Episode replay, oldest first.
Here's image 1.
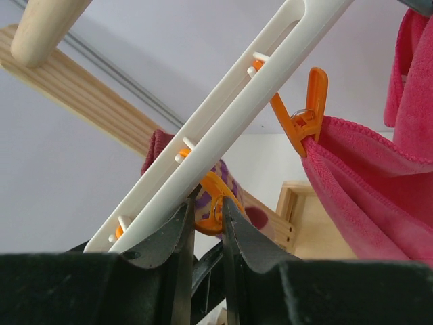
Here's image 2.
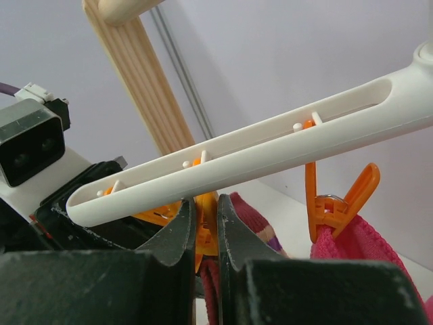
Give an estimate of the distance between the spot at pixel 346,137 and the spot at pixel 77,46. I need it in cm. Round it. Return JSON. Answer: {"estimate_cm": 79}
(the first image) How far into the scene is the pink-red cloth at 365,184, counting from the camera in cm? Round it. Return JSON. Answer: {"estimate_cm": 17}
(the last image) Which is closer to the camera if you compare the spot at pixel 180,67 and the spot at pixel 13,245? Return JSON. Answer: {"estimate": "spot at pixel 13,245"}
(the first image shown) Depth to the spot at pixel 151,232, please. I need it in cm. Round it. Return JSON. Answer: {"estimate_cm": 13}
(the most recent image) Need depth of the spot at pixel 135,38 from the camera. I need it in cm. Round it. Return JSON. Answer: {"estimate_cm": 28}
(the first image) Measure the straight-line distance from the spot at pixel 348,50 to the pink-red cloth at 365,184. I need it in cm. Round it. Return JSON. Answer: {"estimate_cm": 35}
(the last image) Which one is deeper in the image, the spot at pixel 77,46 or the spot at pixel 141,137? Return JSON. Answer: {"estimate": "spot at pixel 141,137"}
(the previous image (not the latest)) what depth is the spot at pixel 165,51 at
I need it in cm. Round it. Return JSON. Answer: {"estimate_cm": 63}
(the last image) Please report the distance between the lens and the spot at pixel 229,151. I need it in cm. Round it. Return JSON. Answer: {"estimate_cm": 12}
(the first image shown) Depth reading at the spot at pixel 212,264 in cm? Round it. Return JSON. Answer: {"estimate_cm": 17}
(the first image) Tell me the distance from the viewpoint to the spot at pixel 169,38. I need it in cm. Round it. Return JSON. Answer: {"estimate_cm": 59}
